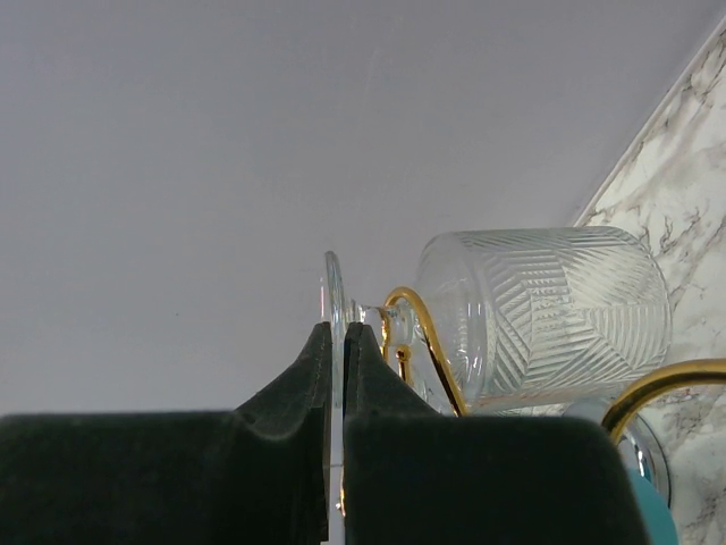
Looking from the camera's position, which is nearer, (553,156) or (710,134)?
(710,134)

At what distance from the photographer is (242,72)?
372 mm

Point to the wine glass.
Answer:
(545,318)

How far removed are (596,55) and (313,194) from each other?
30.4 cm

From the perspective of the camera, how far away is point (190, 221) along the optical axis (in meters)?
0.484

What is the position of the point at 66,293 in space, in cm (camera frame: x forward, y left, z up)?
(53.0, 36.2, -2.1)

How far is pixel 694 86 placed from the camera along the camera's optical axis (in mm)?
409

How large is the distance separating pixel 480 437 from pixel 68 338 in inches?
27.54

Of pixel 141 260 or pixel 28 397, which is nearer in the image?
pixel 141 260

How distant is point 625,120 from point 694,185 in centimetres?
10.3

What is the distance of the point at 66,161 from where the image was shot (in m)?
0.405

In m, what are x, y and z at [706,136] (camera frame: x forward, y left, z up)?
(0.398, -0.308, 0.126)

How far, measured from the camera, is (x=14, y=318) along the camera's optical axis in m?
0.544

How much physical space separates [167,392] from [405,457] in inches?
31.82

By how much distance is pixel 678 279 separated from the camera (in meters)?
0.421

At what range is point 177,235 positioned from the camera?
1.623 feet

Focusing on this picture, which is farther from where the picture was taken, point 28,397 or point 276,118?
point 28,397

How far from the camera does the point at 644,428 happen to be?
0.455 m
